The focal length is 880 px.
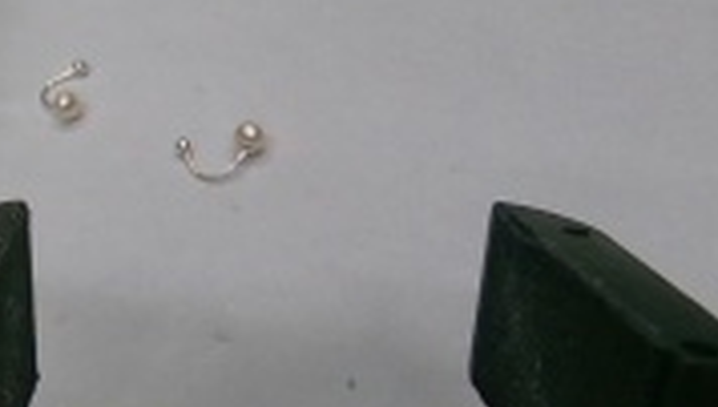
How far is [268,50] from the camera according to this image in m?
0.179

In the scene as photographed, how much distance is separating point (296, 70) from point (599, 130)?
0.056 m

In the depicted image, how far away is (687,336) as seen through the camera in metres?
0.076

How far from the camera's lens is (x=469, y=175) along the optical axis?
160 mm

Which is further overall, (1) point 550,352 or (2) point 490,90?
(2) point 490,90

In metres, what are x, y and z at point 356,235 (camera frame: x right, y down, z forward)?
(-0.001, 0.006, 0.151)

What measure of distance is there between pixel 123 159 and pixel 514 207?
0.284ft

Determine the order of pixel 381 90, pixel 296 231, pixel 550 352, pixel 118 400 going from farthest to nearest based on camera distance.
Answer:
pixel 381 90, pixel 296 231, pixel 118 400, pixel 550 352

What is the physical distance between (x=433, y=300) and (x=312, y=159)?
0.036m

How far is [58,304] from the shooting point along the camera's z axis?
0.461 feet

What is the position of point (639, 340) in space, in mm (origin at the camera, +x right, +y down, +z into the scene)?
(22, 11, 76)

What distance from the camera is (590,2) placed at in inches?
7.41

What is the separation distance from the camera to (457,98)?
0.171 meters

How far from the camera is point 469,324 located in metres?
0.141

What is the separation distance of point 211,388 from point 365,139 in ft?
0.185

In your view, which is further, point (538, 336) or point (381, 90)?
point (381, 90)

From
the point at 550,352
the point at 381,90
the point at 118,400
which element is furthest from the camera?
the point at 381,90

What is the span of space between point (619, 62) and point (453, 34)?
3.1 centimetres

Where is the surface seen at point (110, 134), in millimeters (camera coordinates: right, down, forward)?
(-48, -13, 164)

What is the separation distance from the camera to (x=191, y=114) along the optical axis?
0.550 ft

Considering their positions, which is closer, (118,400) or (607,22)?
(118,400)

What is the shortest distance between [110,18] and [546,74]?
90 millimetres

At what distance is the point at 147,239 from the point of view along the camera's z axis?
0.490 ft
